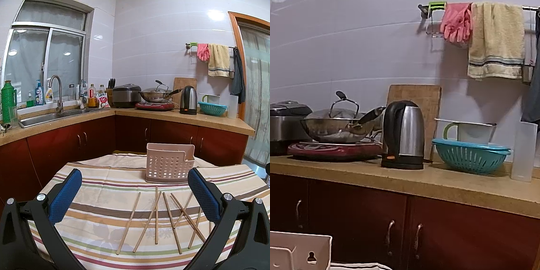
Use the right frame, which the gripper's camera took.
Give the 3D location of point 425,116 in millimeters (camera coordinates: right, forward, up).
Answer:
(92, 1338, 88)

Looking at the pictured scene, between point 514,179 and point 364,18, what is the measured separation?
1.132 meters

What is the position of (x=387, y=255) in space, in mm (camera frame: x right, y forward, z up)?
(-48, 800, -351)

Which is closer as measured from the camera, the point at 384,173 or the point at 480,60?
the point at 384,173

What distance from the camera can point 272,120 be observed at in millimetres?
1195

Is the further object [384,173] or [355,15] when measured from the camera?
[355,15]

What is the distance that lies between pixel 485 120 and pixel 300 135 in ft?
2.740

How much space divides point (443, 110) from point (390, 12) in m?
0.609

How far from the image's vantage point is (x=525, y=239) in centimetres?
66.5

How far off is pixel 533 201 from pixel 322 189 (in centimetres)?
63.0

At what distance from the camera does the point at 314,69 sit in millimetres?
1653

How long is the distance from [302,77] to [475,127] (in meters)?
1.105

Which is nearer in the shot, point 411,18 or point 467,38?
point 467,38

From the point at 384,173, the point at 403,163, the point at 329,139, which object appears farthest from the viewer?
the point at 329,139

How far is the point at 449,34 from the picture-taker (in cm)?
121.1

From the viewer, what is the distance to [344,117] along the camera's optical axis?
113.0cm

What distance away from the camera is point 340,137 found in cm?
114.8

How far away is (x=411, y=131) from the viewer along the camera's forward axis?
98.5 centimetres

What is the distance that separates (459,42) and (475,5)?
20.3 cm

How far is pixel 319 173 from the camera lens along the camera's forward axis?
896mm

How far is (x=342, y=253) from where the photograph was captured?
33.91 inches

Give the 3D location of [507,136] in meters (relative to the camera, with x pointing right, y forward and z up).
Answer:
(0.447, 1.238, 0.011)

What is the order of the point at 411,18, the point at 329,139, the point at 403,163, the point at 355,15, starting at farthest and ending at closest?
the point at 355,15 > the point at 411,18 > the point at 329,139 > the point at 403,163
